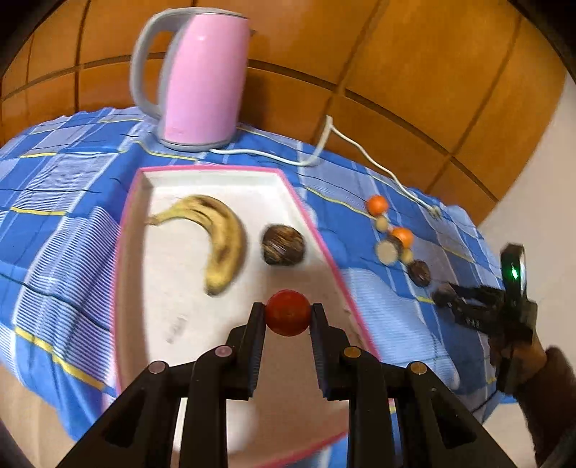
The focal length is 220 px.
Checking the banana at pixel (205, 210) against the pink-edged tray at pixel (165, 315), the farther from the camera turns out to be the banana.
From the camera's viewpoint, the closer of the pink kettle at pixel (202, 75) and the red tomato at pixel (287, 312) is the red tomato.
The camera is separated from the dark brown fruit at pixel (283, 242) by 20.8 cm.
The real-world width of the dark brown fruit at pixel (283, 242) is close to 4.2 cm.
